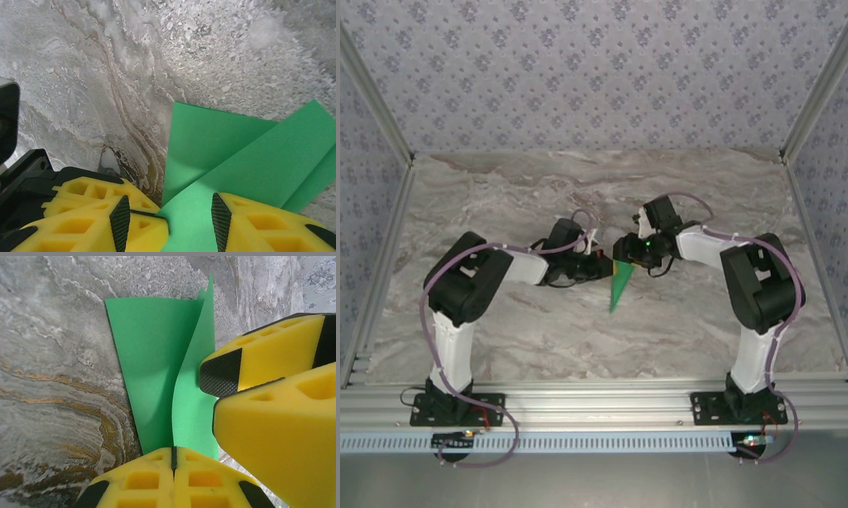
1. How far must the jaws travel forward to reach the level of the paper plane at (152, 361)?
1.7 cm
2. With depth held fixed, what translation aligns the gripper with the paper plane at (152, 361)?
0.9 cm left, 4.1 cm up
